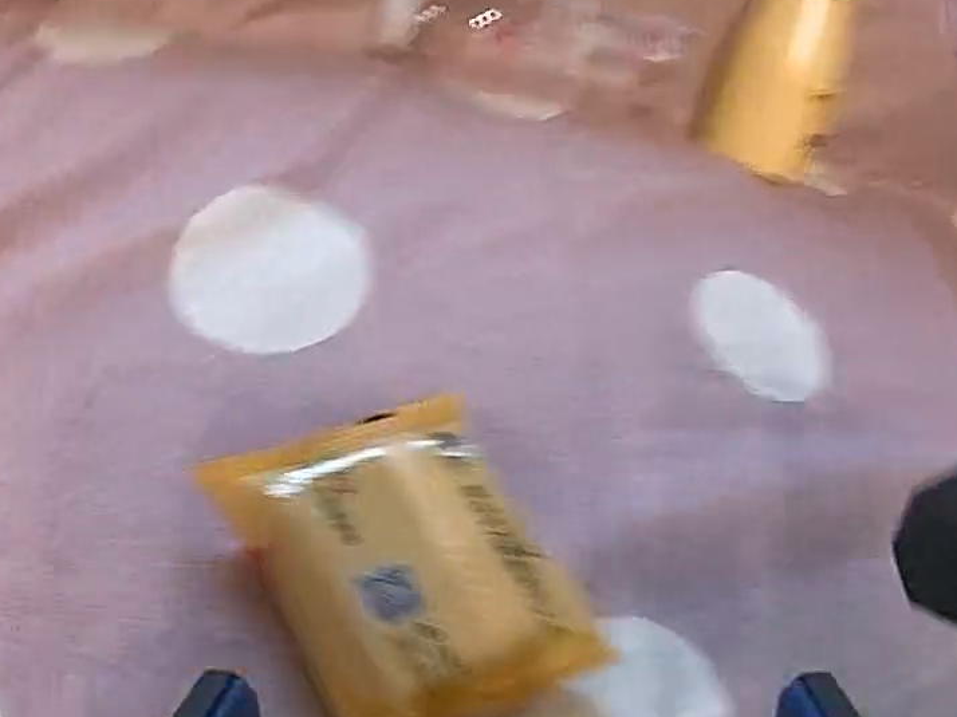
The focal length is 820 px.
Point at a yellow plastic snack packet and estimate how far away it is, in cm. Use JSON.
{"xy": [425, 613], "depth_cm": 19.5}
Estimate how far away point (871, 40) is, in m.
0.422
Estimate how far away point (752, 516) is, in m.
0.289
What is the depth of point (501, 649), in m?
0.199
